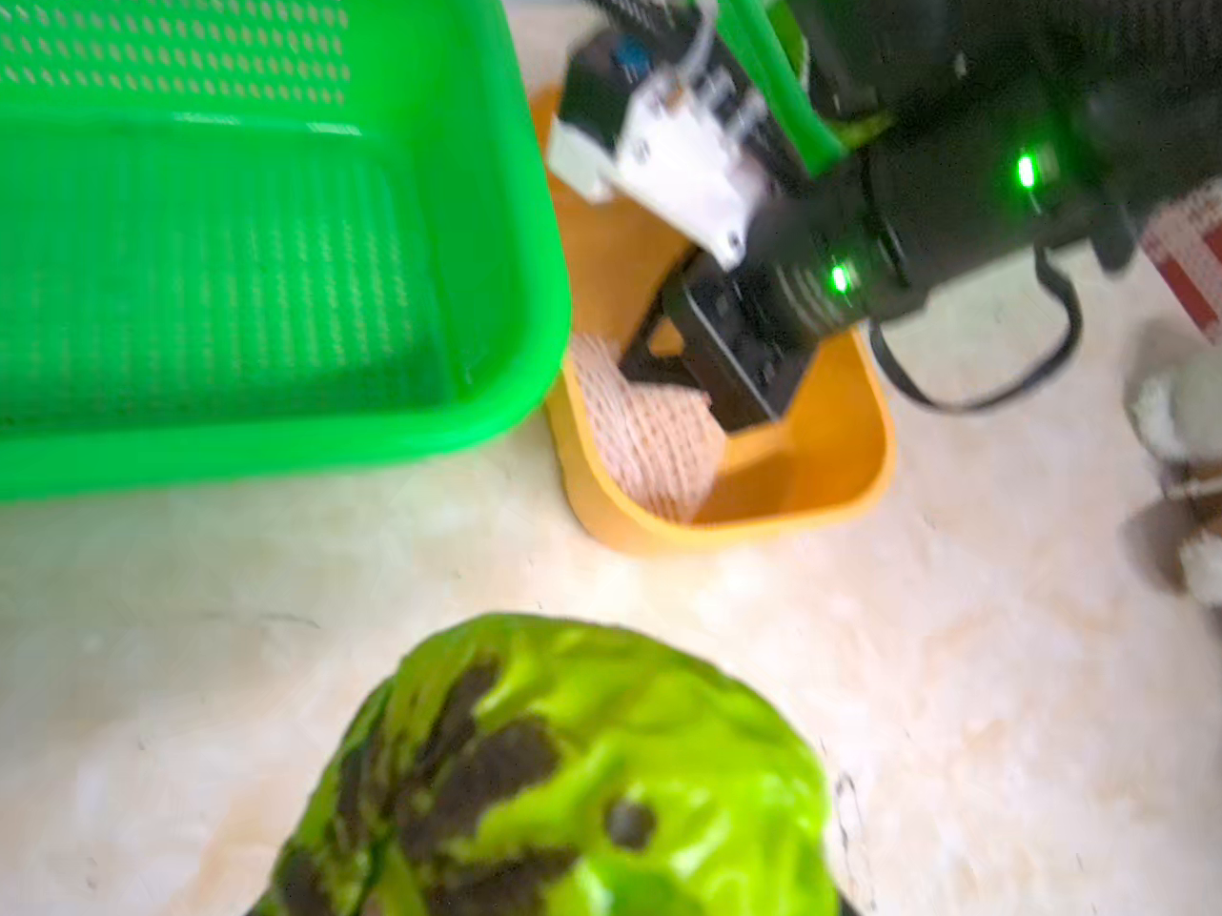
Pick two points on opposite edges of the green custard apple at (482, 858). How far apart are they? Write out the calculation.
Actual size ~ 5.8 cm
Opposite edges: (279, 858), (823, 858)
Size in pixels = 823 - 279 = 544 px
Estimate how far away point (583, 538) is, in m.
0.327
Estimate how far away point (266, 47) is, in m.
0.322
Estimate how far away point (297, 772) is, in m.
0.263
